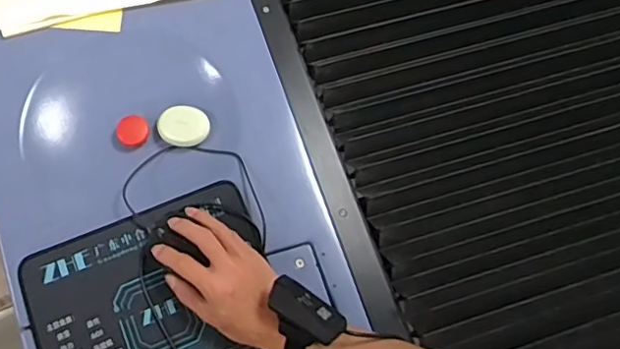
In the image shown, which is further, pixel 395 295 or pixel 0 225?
pixel 395 295

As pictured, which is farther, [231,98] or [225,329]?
[231,98]

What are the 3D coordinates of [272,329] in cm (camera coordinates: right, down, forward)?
(-4.0, 15.0, 56.8)

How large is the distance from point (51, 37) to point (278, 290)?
0.42 meters

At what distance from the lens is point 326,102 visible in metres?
0.70

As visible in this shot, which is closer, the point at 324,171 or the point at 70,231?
the point at 70,231

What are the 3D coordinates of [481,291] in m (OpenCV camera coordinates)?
(0.195, 0.133, 0.717)

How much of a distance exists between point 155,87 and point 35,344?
319mm

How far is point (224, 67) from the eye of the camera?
0.69 m

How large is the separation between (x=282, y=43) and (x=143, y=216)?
27.9 cm

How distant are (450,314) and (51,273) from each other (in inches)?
18.15

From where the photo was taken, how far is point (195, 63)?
684 mm

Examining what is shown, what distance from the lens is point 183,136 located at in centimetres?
66.3

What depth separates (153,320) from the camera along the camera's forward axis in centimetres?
59.1

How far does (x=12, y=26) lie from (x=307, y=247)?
1.475ft

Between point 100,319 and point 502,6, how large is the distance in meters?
0.68

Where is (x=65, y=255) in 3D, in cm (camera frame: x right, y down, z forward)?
(-26.6, 8.8, 58.8)

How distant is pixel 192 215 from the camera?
23.61 inches

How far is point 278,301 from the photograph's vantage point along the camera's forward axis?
1.773 feet

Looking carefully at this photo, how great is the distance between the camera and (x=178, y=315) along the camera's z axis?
0.60 m

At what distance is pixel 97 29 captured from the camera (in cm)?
66.7
